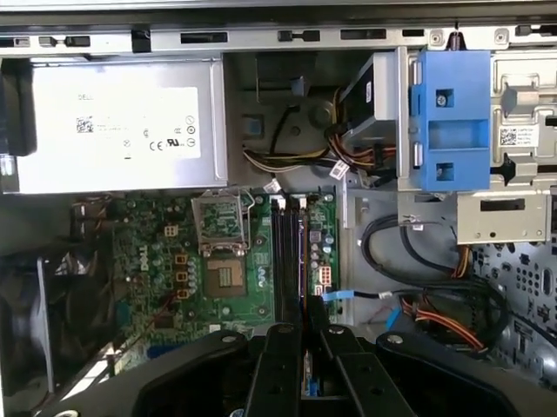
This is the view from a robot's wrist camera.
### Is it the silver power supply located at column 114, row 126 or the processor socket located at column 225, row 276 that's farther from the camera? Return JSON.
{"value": "processor socket"}

